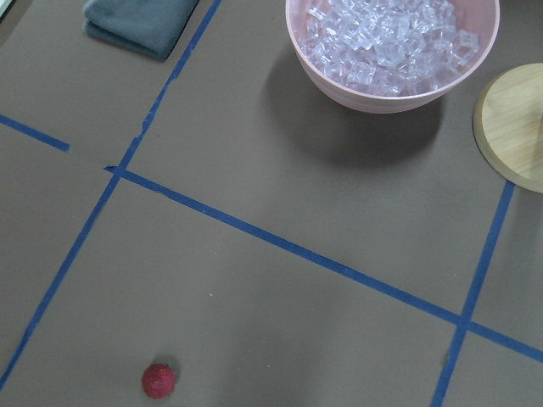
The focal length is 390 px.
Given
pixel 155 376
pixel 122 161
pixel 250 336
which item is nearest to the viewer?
pixel 155 376

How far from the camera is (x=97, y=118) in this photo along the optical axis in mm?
469

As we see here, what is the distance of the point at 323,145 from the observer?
440 millimetres

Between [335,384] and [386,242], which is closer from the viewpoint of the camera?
[335,384]

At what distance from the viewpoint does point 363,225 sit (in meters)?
0.415

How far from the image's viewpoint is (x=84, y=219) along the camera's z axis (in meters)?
0.438

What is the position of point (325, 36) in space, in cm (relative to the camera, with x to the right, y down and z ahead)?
(5.5, -17.4, 41.0)

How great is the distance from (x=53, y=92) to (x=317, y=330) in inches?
16.53

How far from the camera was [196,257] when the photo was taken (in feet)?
1.373

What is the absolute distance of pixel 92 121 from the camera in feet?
1.537

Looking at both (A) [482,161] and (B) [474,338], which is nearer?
(B) [474,338]

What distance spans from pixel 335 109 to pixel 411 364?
10.99 inches

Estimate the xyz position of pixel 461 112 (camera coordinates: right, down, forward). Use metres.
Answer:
(0.212, -0.101, 0.439)

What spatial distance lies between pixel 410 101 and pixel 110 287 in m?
0.355

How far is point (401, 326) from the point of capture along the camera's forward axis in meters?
0.387

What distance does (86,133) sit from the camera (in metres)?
0.465

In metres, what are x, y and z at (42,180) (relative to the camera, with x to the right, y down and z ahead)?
(-0.266, -0.026, 0.454)

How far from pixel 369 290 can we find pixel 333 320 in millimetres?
47

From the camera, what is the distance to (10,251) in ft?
1.426

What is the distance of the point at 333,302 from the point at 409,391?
0.107 metres

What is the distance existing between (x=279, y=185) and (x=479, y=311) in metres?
0.238

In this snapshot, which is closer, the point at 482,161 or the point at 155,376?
the point at 155,376

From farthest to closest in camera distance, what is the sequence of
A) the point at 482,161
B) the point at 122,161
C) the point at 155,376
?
the point at 122,161 > the point at 482,161 > the point at 155,376
